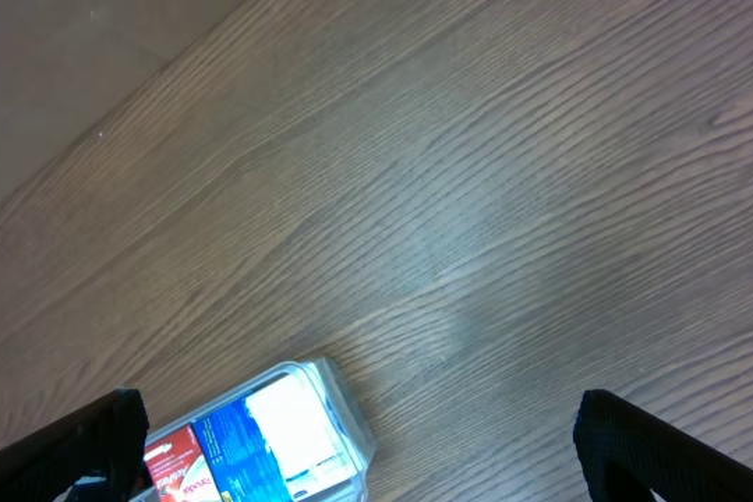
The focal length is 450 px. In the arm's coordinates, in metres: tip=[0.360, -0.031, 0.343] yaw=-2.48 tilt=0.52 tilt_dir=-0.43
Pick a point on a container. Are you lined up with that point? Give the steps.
Container: pixel (276, 444)
Where the gripper would land: (450, 294)
Offset right in the picture ~ -0.161 m
Offset up in the picture ~ -0.143 m
Picture right, in the arm's axes = (cos(yaw), sin(yaw)) = (cos(-2.48), sin(-2.48)) = (-0.789, -0.614)
Picture up, in the arm's axes = (-sin(yaw), cos(yaw)) = (0.614, -0.789)
Move = offset right * picture right + offset up * picture up = -0.161 * (-0.789, -0.614) + (-0.143) * (0.614, -0.789) = (0.039, 0.212) m
New position = tip + move = (0.360, -0.031) + (0.039, 0.212) = (0.399, 0.181) m
Length of the move = sqrt(0.039**2 + 0.212**2) = 0.216 m
Lined up (within 0.02 m)? 0.216 >= 0.02, so no
